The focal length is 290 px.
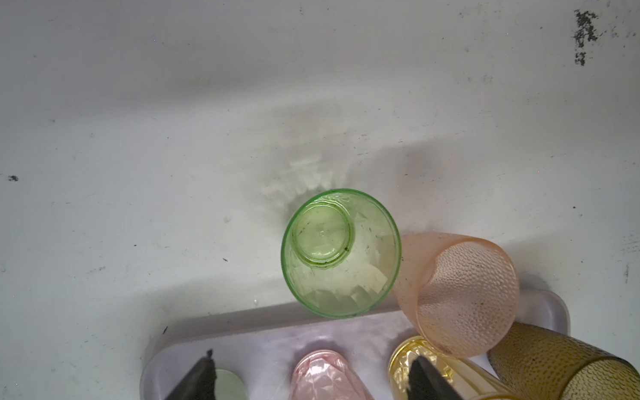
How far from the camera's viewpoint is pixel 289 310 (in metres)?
0.25

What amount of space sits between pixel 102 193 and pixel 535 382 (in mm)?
351

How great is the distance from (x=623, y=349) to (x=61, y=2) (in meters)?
0.58

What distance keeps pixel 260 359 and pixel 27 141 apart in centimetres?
23.8

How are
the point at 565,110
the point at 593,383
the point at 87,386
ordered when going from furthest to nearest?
the point at 565,110 → the point at 87,386 → the point at 593,383

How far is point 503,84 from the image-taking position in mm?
270

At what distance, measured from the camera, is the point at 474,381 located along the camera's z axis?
194mm

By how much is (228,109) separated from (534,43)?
279 mm

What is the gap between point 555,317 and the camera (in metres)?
0.28

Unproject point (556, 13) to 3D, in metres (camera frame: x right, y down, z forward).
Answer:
(0.216, -0.160, 0.276)

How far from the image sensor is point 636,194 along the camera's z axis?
299 millimetres

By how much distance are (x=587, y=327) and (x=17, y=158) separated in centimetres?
52.3

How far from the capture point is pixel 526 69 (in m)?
0.27

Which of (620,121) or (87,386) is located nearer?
(87,386)

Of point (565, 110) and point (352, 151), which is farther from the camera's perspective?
point (565, 110)

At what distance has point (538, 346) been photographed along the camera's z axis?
0.23 m

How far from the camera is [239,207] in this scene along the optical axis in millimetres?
236

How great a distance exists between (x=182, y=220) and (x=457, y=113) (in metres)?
0.25

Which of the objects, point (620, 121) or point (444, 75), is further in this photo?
point (620, 121)

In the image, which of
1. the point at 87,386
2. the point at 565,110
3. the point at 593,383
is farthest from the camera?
the point at 565,110

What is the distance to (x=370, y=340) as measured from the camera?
258 mm

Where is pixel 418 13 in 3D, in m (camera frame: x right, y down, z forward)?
(0.084, -0.148, 0.254)

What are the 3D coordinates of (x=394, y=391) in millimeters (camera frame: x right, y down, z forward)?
(64, 154, 249)
